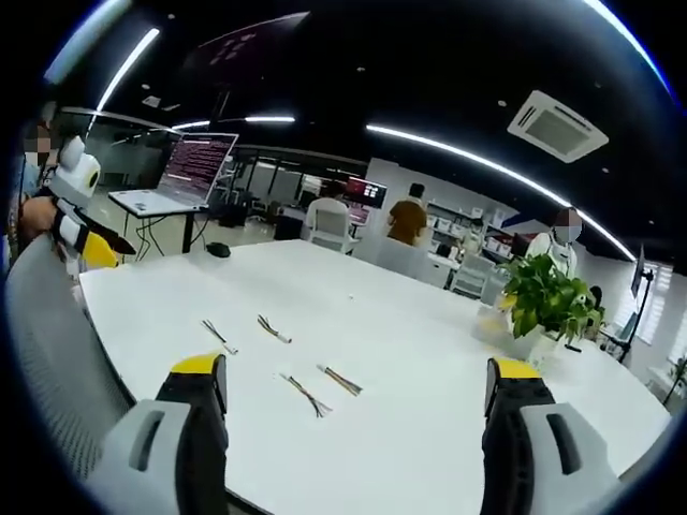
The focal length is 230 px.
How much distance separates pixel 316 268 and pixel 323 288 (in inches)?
7.41

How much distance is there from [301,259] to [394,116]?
3406 mm

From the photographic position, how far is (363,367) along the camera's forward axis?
0.366m

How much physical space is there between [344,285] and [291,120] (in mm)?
4586

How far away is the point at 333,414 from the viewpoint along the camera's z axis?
246 millimetres

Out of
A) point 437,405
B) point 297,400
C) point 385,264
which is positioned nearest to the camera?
point 297,400

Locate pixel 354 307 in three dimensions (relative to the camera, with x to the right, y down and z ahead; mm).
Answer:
(9, 128, 614)

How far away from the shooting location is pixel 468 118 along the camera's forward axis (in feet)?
7.859

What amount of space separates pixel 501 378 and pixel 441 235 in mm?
5213

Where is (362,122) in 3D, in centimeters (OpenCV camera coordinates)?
(20.5, -263.4, 374.2)

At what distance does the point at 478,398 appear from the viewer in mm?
325

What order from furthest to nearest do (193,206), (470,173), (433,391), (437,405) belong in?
(470,173) → (193,206) → (433,391) → (437,405)

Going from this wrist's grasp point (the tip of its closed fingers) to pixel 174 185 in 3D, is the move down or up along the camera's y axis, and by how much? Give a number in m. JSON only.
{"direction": "up", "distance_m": 0.327}

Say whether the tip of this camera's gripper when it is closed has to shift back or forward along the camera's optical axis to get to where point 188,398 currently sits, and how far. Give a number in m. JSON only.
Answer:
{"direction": "back", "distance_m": 0.069}

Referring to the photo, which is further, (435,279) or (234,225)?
(234,225)

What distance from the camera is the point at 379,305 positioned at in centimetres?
68.2

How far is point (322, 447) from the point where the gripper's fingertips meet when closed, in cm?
17.4

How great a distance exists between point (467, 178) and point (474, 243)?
5.277ft

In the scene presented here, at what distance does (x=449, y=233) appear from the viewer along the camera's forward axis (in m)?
4.793

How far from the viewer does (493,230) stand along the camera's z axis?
15.012 feet

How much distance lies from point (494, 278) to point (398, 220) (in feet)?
4.894

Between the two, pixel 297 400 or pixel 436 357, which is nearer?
pixel 297 400

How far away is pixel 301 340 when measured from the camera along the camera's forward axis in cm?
39.1

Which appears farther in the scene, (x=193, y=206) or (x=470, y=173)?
(x=470, y=173)

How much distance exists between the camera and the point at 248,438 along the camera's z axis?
16.9 centimetres

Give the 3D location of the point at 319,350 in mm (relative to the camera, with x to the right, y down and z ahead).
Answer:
(-57, 160, 380)

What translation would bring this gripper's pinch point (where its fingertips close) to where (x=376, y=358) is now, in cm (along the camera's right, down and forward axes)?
(3.6, 13.3, 27.5)
